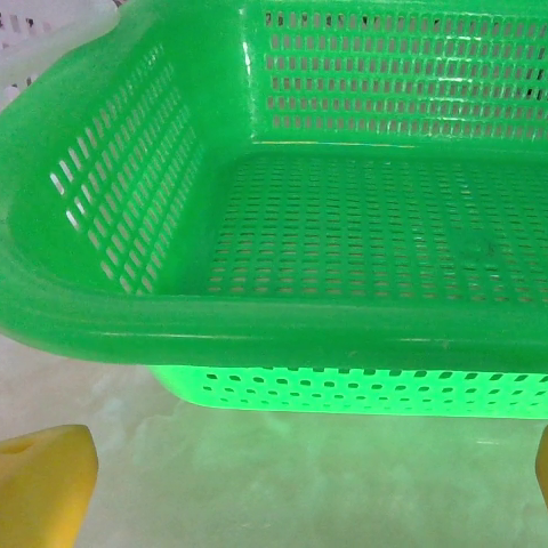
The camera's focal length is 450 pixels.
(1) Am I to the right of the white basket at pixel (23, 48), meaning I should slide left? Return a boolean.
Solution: True
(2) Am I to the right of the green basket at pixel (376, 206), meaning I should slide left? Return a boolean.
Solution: False
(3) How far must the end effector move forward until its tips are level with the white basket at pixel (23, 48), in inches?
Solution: Something like 4.2 in.
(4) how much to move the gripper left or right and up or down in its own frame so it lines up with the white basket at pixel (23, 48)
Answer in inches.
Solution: It's 4.0 in left and 3.0 in up in the gripper's frame.
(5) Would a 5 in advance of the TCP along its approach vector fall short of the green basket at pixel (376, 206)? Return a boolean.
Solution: True
